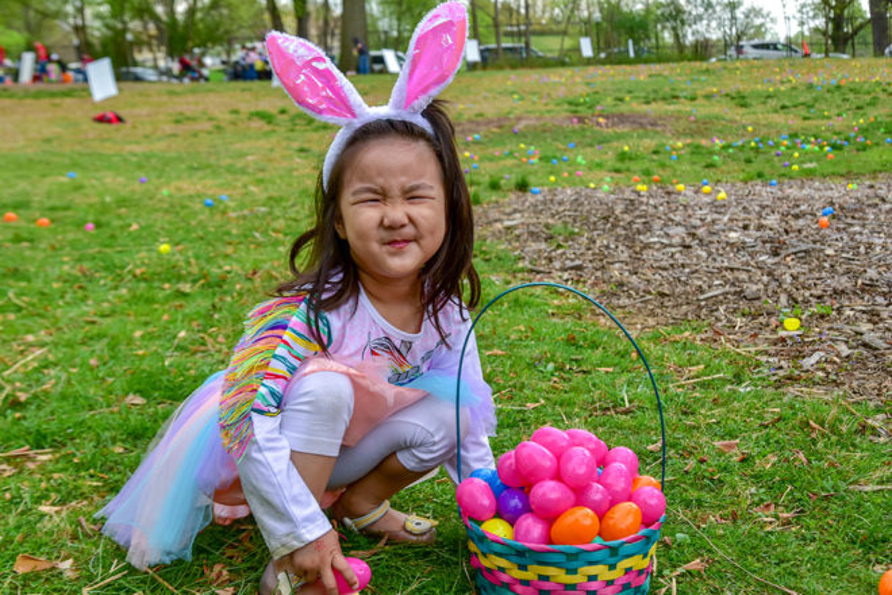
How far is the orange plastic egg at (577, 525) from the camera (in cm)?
190.0
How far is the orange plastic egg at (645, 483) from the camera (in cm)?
213.3
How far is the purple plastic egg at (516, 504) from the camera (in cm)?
208.6
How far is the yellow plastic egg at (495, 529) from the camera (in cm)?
203.5
